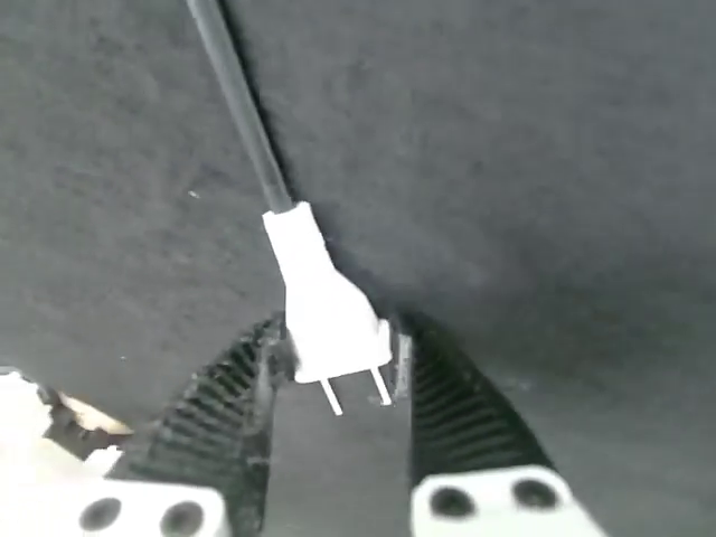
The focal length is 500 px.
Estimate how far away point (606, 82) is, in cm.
7.5
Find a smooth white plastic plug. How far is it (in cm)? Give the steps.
Pixel: (337, 330)
Endpoints: (286, 315), (367, 298)
Size in pixels = sqrt((367 - 286)^2 + (315 - 298)^2) = 83 px
Real size: about 2.0 cm
Depth = focal length * real size / size in pixels = 500 * 2.0 / 83 = 12.0 cm
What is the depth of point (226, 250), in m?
0.124
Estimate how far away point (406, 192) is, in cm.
9.7
